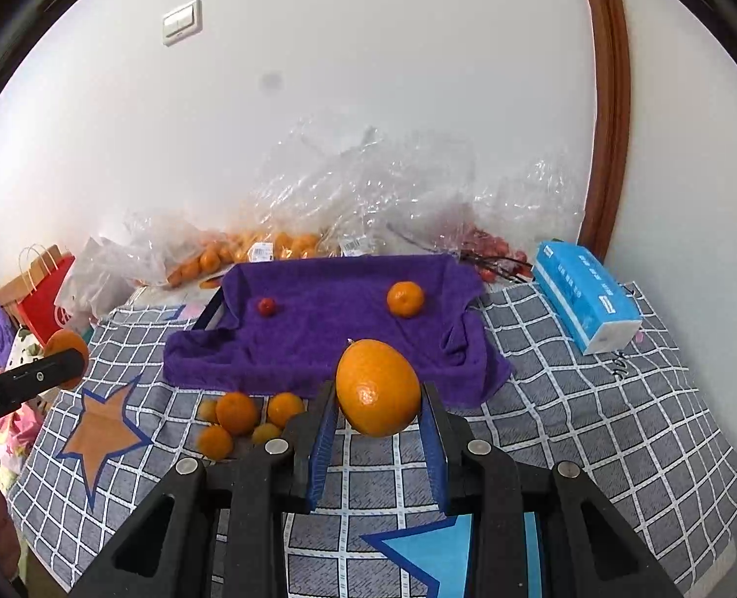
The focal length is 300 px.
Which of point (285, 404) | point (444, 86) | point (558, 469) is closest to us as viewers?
point (558, 469)

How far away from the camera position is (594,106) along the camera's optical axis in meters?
0.372

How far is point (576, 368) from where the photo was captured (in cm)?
26.1

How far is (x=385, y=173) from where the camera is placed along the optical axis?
38.6 centimetres

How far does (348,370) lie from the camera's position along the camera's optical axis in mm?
108

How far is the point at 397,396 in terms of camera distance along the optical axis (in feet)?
0.322

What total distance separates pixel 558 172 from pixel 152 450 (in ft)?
2.162

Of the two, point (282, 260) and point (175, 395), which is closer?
point (175, 395)

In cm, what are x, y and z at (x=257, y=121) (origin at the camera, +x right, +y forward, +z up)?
(-19.7, 44.0, 31.5)

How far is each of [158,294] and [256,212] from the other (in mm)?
242

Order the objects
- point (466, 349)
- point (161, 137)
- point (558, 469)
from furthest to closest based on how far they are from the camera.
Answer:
point (161, 137)
point (466, 349)
point (558, 469)

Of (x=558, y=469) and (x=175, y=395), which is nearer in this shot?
(x=558, y=469)

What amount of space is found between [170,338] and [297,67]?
0.454 meters

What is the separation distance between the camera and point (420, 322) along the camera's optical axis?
13.63 inches

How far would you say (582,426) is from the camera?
20.8cm

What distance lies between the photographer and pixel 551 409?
22.6 cm

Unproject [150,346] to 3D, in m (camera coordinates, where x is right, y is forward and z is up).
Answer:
(-0.317, 0.352, -0.064)

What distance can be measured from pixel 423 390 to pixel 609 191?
0.612 m

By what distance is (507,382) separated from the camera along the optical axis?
265mm

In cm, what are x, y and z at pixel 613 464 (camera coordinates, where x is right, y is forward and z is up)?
(21.5, 16.8, -14.3)

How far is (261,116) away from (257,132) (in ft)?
0.102

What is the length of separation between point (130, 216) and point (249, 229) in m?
0.217

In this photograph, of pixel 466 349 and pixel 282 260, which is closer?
pixel 466 349
